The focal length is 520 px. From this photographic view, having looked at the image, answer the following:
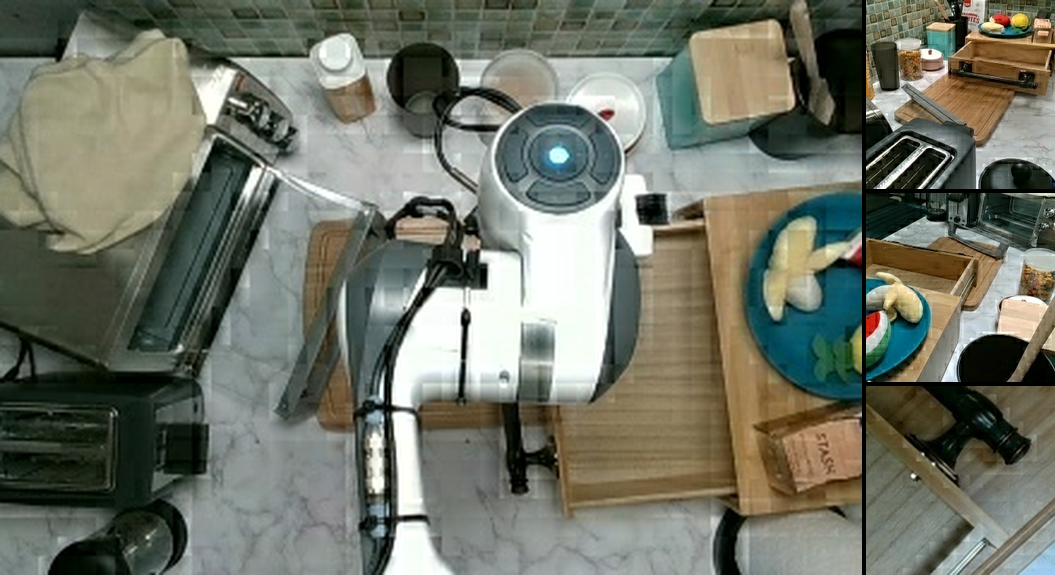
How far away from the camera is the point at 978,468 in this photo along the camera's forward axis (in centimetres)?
42.6

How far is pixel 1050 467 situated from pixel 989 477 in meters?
0.050

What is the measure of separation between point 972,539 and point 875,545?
0.364 ft

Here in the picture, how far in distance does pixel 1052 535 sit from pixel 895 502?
129 mm

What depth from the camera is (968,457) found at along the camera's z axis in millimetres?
427

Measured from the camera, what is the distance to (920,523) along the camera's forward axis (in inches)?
16.41

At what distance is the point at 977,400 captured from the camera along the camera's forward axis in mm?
368

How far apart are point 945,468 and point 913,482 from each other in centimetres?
8.0

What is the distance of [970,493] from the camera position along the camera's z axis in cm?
42.5

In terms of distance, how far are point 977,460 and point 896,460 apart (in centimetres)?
6.6

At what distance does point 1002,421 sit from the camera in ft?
1.211

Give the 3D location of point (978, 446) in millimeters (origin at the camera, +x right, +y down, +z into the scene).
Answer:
(15, -28, 427)

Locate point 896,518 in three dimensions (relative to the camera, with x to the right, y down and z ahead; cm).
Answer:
(-5.1, 3.1, 41.7)

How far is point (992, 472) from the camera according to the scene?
16.78 inches

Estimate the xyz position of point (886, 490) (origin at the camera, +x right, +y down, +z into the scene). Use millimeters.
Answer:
(-60, 8, 420)

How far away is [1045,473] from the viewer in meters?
0.427

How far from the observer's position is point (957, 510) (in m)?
0.333
